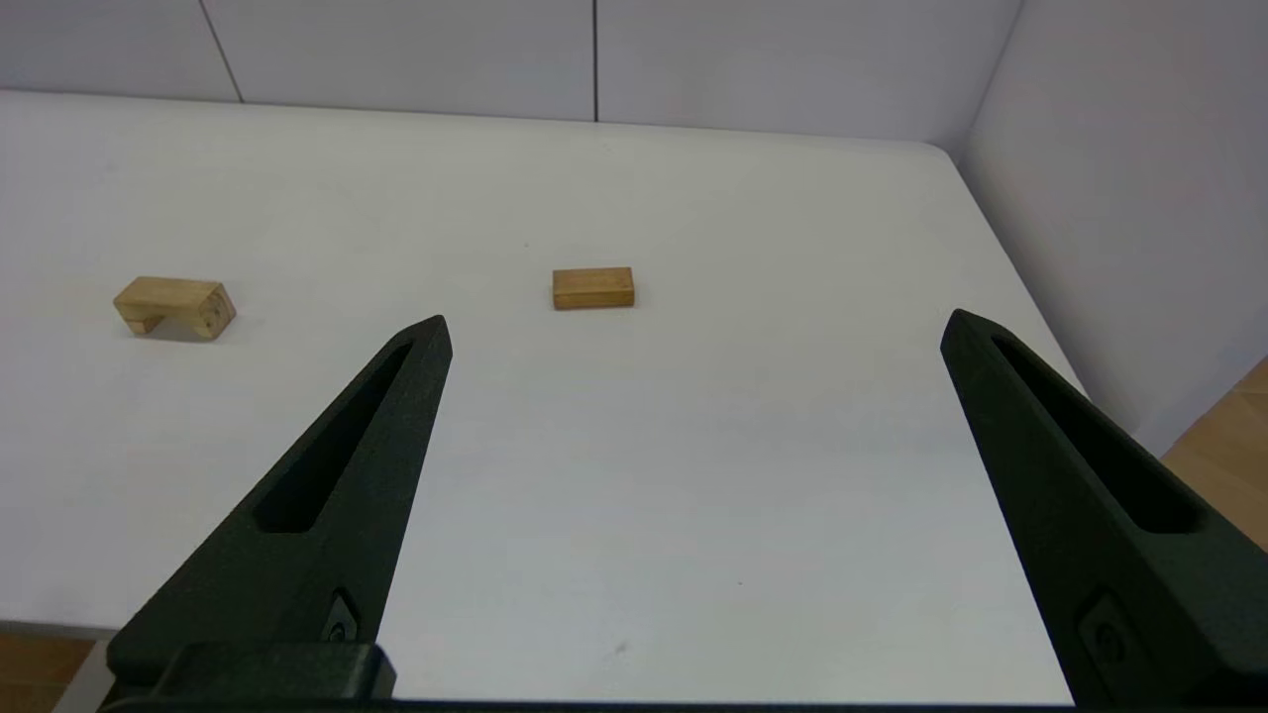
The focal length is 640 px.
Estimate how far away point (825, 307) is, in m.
0.458
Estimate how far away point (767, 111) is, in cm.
64.5
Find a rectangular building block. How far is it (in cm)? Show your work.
Pixel: (593, 289)
Opposite edges: (551, 290), (634, 286)
Apparent span = sqrt((634 - 551)**2 + (290 - 286)**2) = 83 px
Physical span ~ 5.8 cm
Distance from the camera = focal length * physical span / apparent span = 640 * 5.8 / 83 = 44.7 cm
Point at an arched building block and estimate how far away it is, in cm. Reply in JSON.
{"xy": [174, 306], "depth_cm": 40.7}
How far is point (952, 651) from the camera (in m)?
0.285
